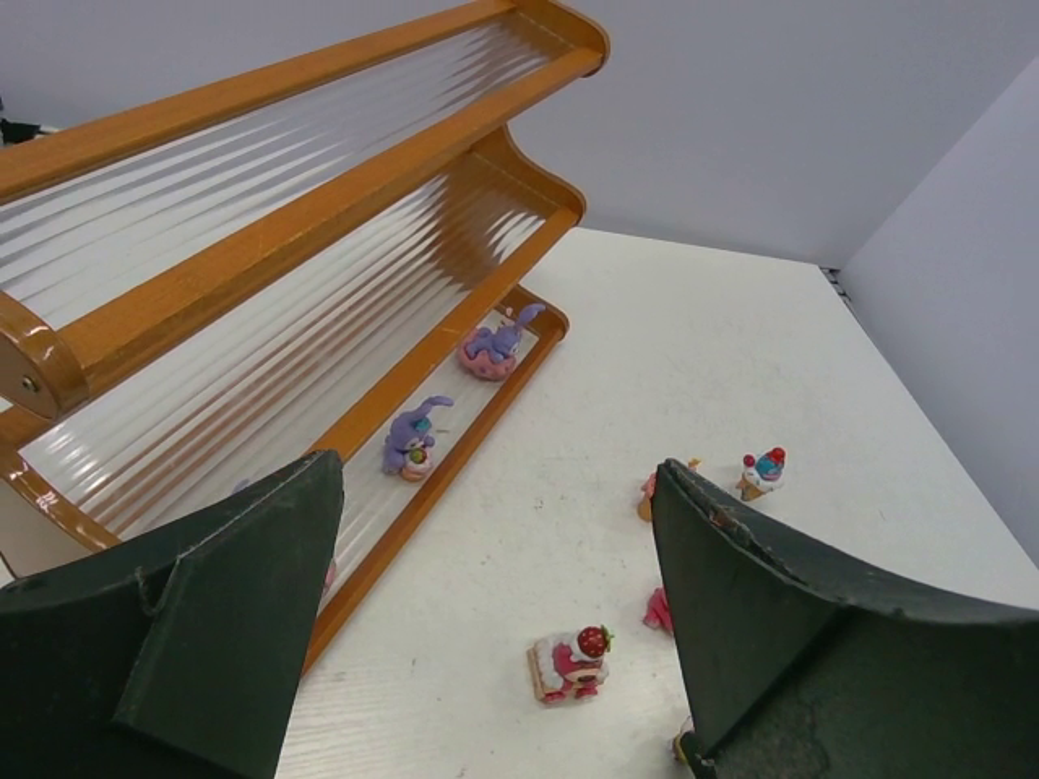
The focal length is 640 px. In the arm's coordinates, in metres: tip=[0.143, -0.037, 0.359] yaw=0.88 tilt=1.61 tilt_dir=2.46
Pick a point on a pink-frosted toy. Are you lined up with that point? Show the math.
Pink-frosted toy: at (569, 661)
Spot straight below the gripper: (327, 770)
Gap right in the image ≈ 0.147 m
Gap up in the image ≈ 0.071 m
Image right, in the arm's axes = (cos(yaw), sin(yaw)) = (cos(0.88), sin(0.88)) = (0.637, 0.771)
Image up, in the arm's axes = (-sin(yaw), cos(yaw)) = (-0.771, 0.637)
Move = gap right * image right + gap up * image up = 0.147 * (0.637, 0.771) + 0.071 * (-0.771, 0.637) = (0.039, 0.159) m
Goal = tip + move = (0.143, -0.037) + (0.039, 0.159) = (0.182, 0.122) m
Length of the move = sqrt(0.039^2 + 0.159^2) = 0.164 m
Lined up (within 0.02 m)? 0.164 >= 0.02, so no
